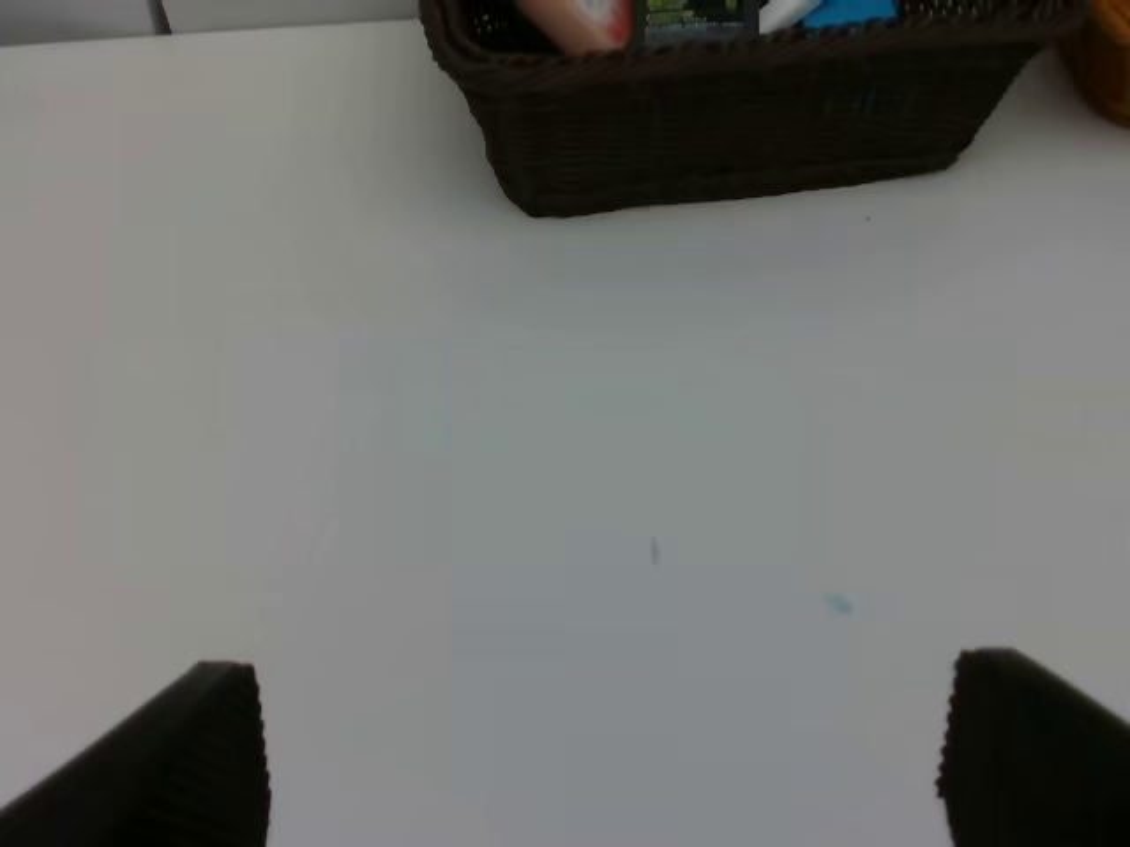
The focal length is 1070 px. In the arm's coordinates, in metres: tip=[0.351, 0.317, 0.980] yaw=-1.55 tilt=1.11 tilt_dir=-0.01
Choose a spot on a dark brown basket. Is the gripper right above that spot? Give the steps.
Dark brown basket: at (742, 143)
Where the gripper would land: below the picture
Offset right in the picture ≈ 0.074 m
Offset up in the picture ≈ 0.307 m
Picture right, in the arm's axes = (cos(yaw), sin(yaw)) = (cos(-1.55), sin(-1.55)) = (0.021, -1.000)
Picture up, in the arm's axes = (-sin(yaw), cos(yaw)) = (1.000, 0.021)
Move = offset right · picture right + offset up · picture up = 0.074 · (0.021, -1.000) + 0.307 · (1.000, 0.021) = (0.309, -0.068) m
Goal = tip + move = (0.351, 0.317) + (0.309, -0.068) = (0.660, 0.249) m
Distance to move = √(0.309² + (-0.068)²) = 0.316 m
Lined up (within 0.02 m)? 0.316 ≥ 0.02, so no
